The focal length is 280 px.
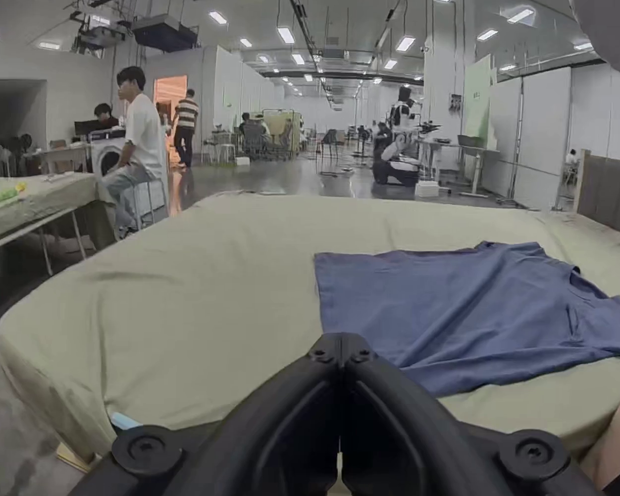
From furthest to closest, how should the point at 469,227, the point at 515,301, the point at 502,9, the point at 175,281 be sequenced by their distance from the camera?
the point at 502,9 > the point at 469,227 > the point at 175,281 > the point at 515,301

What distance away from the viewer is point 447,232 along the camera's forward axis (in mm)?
828

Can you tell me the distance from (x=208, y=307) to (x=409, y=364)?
0.33 metres

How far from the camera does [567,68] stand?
1.64 metres

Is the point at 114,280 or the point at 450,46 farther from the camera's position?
the point at 450,46

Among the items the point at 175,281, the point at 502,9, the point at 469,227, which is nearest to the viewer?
the point at 175,281

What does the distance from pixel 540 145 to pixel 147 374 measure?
3867 millimetres

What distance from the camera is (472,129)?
12.106ft

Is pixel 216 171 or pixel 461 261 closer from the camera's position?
pixel 461 261

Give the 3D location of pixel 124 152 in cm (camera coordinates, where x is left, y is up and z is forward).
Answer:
(125.2, 58.3, 155.1)

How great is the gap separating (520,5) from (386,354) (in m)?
9.62

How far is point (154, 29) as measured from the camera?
452.5 centimetres

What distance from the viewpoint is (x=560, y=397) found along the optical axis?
226mm

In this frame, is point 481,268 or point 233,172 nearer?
point 481,268

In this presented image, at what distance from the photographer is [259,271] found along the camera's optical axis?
585 millimetres

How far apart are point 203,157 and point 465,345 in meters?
7.25

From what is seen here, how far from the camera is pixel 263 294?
501 mm

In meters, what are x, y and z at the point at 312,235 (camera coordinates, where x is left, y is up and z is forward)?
(-0.006, 0.034, 0.792)

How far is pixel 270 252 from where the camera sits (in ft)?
2.23

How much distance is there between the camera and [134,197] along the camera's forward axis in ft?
5.80

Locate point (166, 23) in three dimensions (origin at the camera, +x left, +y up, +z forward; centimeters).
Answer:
(340.5, 480.0, 440.2)

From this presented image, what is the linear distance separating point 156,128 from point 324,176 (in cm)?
349.5

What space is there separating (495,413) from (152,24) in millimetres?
7530
